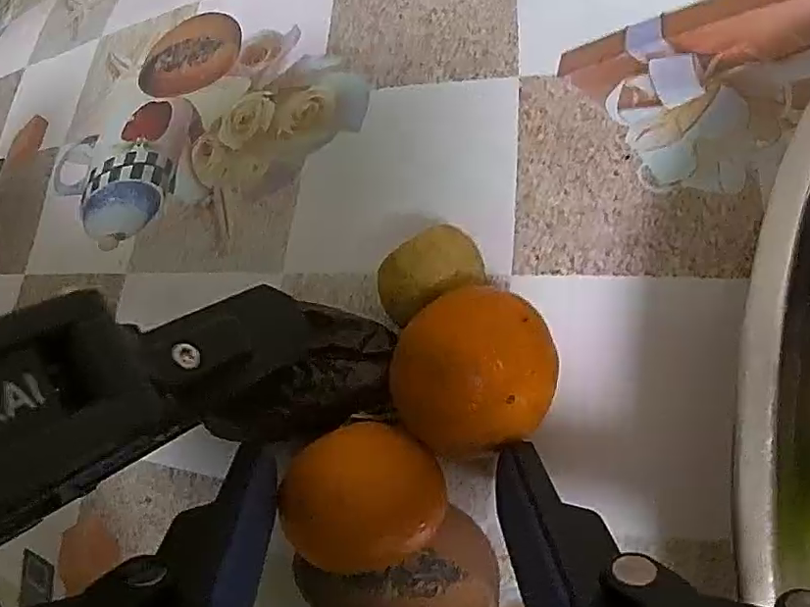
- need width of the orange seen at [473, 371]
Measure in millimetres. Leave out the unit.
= 35
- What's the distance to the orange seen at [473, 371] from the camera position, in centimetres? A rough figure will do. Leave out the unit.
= 12
